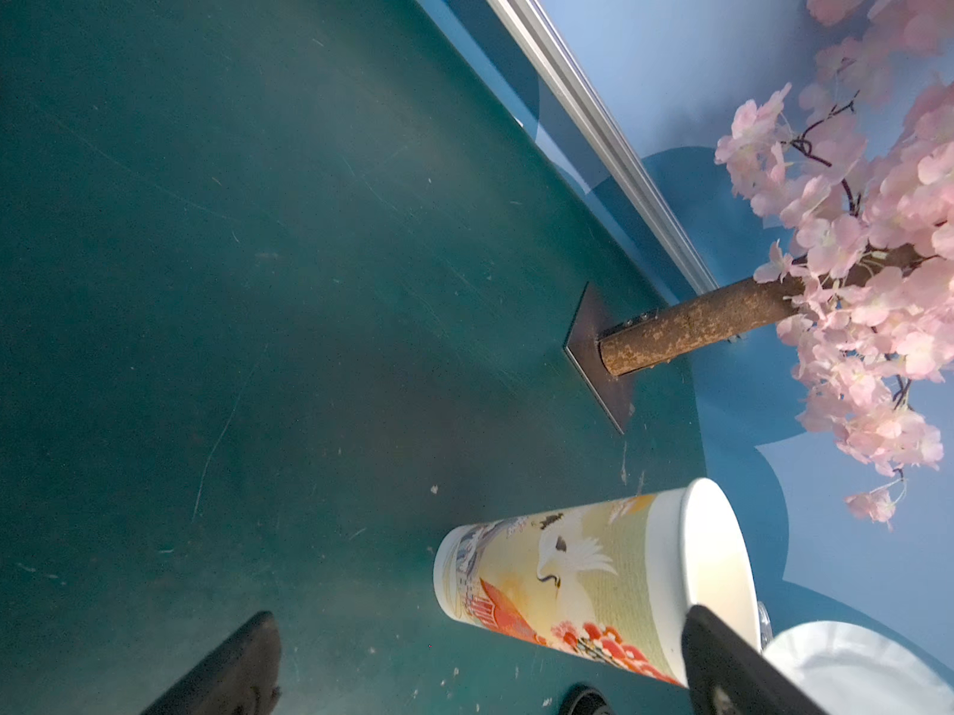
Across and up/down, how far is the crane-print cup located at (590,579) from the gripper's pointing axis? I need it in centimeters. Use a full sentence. Move the gripper 4.8 centimeters to the right and 7.1 centimeters down.
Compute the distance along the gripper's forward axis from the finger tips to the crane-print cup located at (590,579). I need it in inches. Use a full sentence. In the pointing direction, the distance still to close between the jaws and the crane-print cup located at (590,579) is 2.4 inches.
